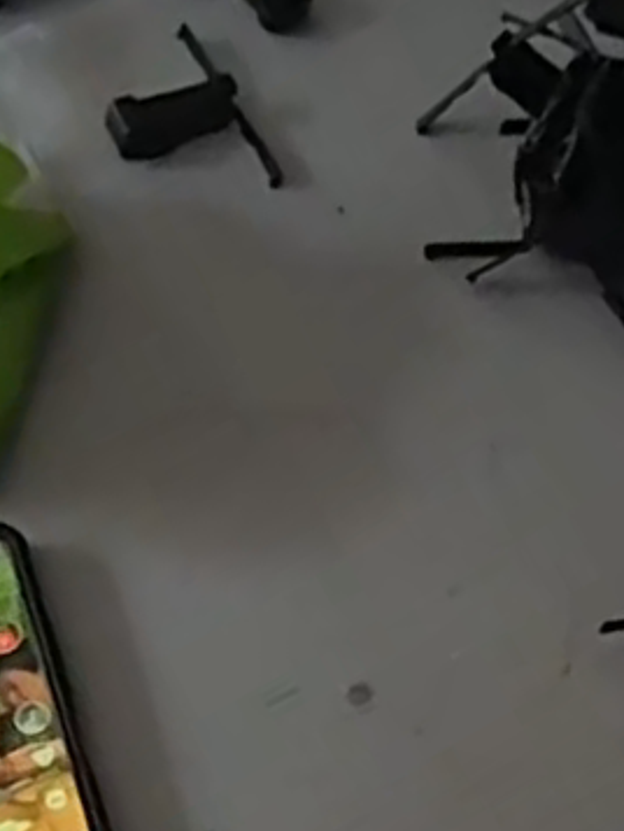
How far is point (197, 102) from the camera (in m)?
0.495
